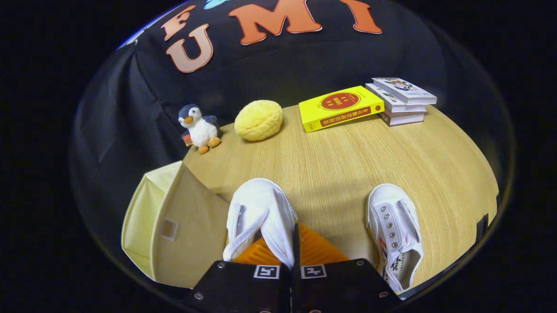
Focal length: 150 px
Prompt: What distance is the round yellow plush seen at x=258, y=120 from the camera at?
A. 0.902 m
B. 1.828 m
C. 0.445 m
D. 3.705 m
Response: C

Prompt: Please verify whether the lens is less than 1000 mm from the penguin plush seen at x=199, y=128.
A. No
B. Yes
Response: B

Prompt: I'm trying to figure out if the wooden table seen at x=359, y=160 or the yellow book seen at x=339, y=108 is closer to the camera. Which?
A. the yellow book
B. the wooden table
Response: B

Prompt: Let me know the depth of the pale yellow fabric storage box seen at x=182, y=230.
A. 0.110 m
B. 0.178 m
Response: B

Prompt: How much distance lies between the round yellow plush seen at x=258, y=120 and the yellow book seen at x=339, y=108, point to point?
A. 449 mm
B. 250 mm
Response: B

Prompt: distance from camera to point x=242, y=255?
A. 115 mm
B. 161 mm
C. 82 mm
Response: C

